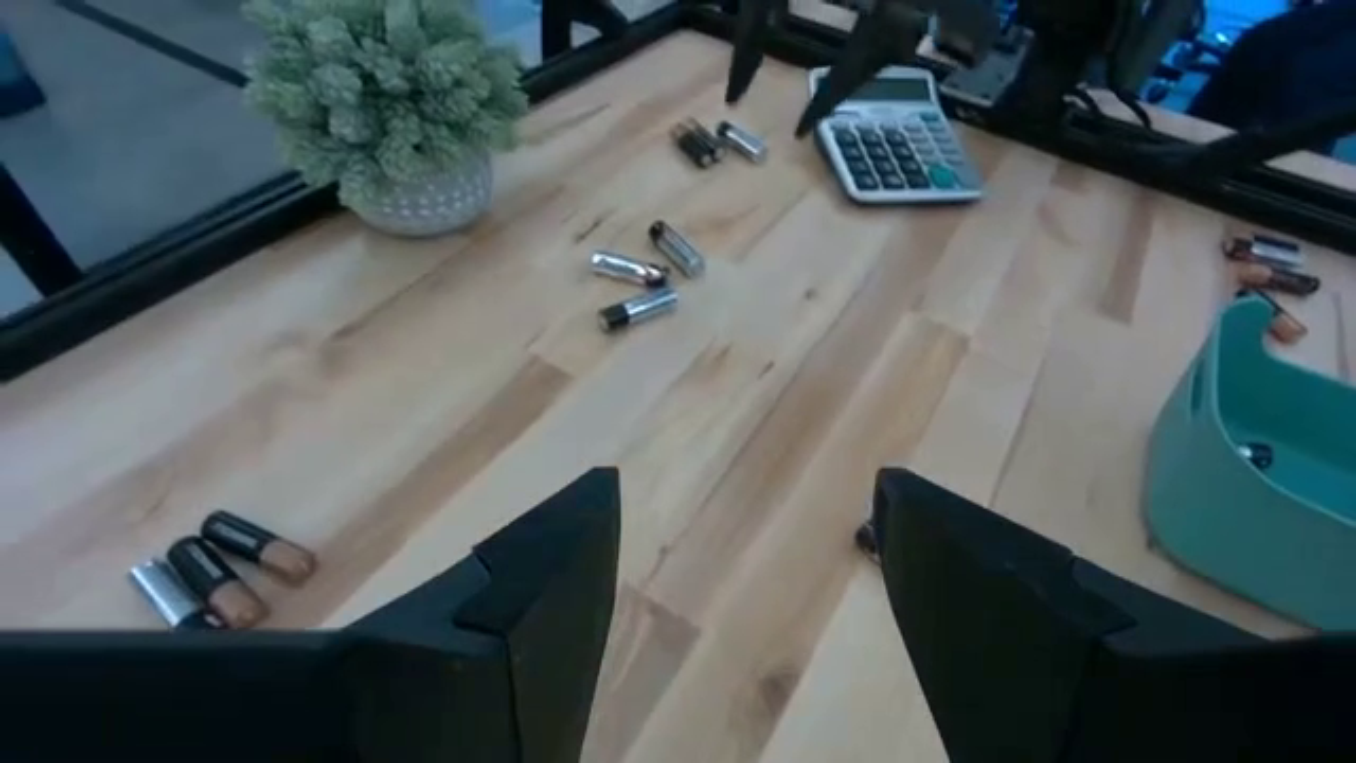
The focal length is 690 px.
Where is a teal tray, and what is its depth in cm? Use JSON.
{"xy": [1255, 526], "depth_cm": 29.1}
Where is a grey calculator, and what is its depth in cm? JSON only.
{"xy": [886, 138], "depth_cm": 56.7}
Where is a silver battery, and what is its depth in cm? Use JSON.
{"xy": [681, 253], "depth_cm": 45.7}
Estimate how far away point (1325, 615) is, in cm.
30.1
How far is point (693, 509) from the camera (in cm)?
33.9
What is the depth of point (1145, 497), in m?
0.362
